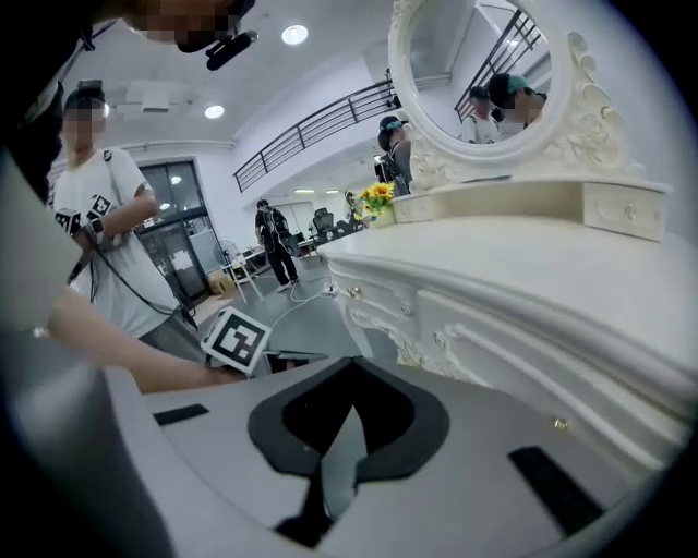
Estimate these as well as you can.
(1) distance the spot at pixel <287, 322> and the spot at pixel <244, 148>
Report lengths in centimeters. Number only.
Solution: 612.2
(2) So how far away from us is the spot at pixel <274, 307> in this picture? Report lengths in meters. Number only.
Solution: 2.158
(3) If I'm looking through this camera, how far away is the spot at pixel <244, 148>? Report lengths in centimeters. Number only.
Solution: 408.5
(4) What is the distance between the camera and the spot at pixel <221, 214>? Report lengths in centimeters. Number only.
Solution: 426.6
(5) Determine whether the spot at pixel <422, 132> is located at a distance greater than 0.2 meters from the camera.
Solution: yes
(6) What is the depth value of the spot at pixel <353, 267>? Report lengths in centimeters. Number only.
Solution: 41.8
